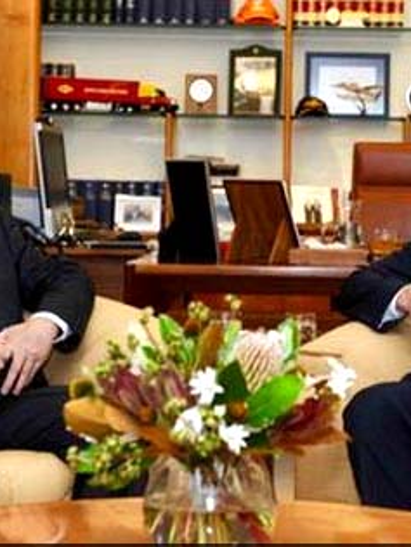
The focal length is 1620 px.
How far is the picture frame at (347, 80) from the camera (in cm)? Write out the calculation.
Opposite edges: (304, 84), (389, 84)
Real span ≈ 38.6 cm
Span in pixels = 389 − 304 = 85 px
Depth = focal length × real span ÷ span in pixels = 1620 × 38.6 ÷ 85 = 735.7 cm
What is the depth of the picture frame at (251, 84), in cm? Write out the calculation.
Opposite edges: (254, 44), (254, 115)
Real span ≈ 32.4 cm
Span in pixels = 115 − 44 = 71 px
Depth = focal length × real span ÷ span in pixels = 1620 × 32.4 ÷ 71 = 739.3 cm
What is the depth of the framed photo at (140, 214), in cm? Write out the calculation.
Opposite edges: (113, 214), (161, 214)
Real span ≈ 22.0 cm
Span in pixels = 161 − 113 = 48 px
Depth = focal length × real span ÷ span in pixels = 1620 × 22.0 ÷ 48 = 742.5 cm
